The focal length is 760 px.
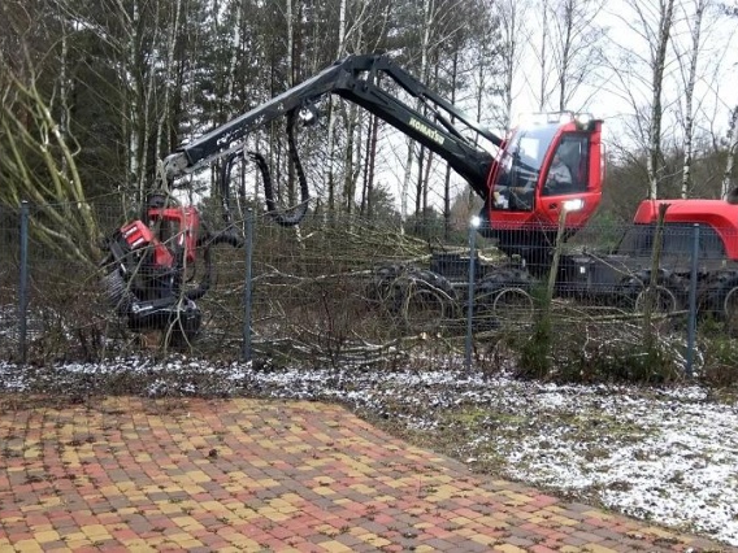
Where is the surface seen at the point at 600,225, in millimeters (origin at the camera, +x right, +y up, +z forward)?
(3460, 766, 11369)

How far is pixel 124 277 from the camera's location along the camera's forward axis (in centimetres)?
905

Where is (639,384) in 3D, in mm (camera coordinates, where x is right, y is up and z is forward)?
(3045, -1219, 8565)

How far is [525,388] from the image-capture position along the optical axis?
8.32 meters

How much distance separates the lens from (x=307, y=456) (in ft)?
19.2

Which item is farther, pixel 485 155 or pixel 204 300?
pixel 485 155

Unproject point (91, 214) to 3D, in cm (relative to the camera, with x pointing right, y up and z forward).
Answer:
(-393, 87, 1080)

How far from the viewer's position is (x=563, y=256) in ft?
37.5

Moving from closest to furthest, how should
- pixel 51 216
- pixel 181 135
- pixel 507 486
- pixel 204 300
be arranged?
pixel 507 486 < pixel 204 300 < pixel 51 216 < pixel 181 135

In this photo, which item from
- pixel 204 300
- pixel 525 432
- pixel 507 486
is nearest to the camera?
pixel 507 486

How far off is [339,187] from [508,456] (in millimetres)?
19272

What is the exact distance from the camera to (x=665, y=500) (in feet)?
16.3

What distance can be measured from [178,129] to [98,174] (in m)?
3.42

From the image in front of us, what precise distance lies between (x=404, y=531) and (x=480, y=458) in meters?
1.64

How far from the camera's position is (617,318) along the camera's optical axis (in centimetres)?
949

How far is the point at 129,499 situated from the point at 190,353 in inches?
174

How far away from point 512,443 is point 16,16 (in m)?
15.2

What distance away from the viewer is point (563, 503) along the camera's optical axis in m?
4.95

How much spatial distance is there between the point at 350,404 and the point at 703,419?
335cm

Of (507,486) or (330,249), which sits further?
(330,249)

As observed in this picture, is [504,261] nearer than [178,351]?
No

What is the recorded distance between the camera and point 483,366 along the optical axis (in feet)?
29.4

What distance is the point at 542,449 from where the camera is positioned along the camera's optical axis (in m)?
6.12
